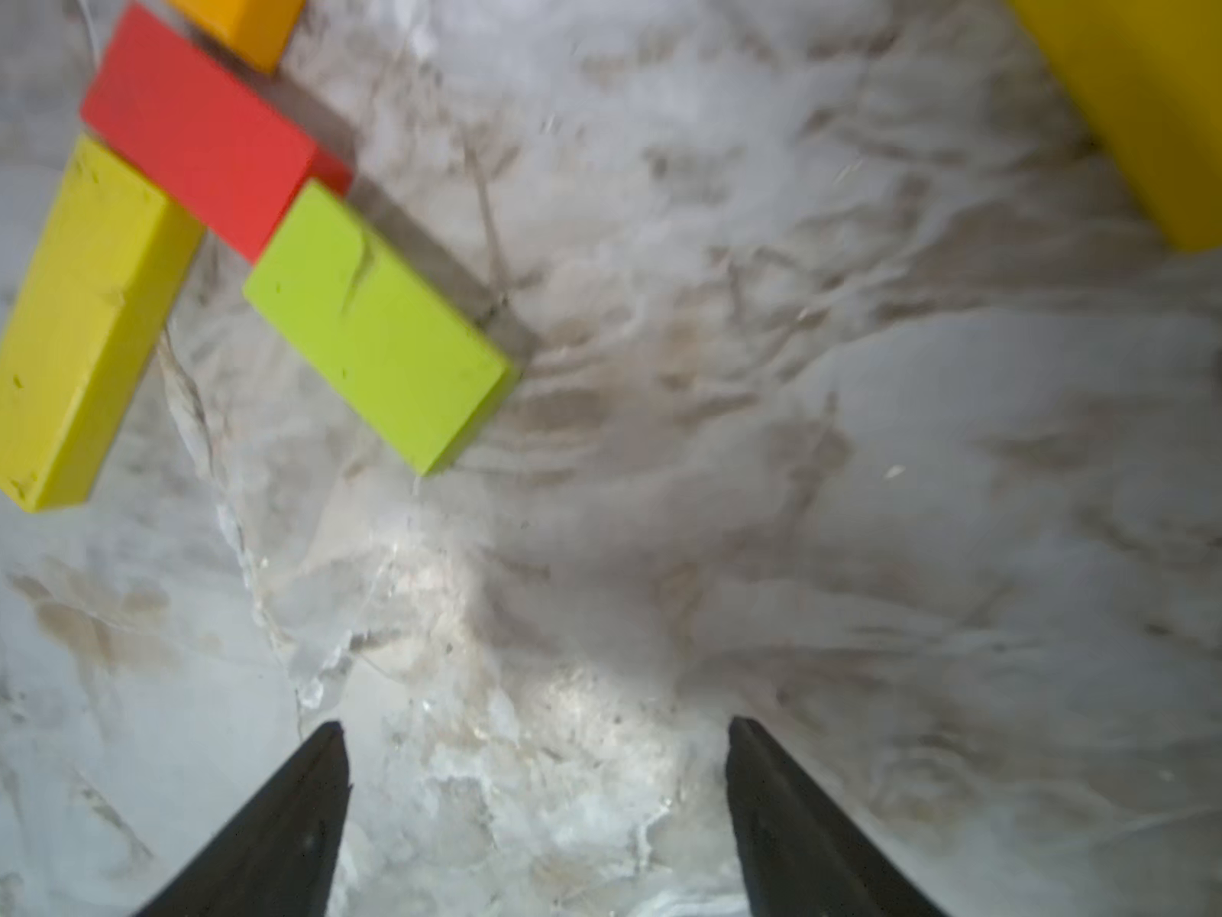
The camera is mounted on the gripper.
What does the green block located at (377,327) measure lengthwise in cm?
6.1
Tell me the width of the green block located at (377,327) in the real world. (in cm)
3.1
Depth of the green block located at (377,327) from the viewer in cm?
11.3
